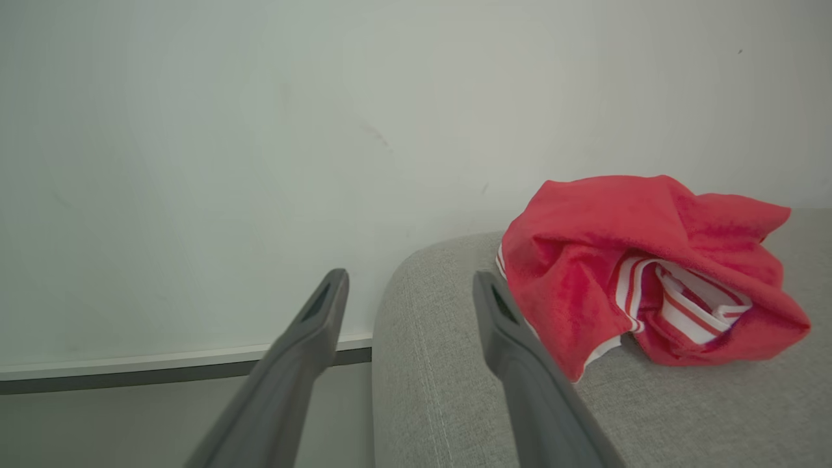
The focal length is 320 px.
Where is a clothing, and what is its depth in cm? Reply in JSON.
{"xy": [631, 255], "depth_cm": 18.2}
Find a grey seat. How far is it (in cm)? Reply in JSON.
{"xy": [741, 413], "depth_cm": 15.2}
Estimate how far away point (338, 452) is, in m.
0.482
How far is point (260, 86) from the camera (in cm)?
36.7
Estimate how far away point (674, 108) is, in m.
0.447
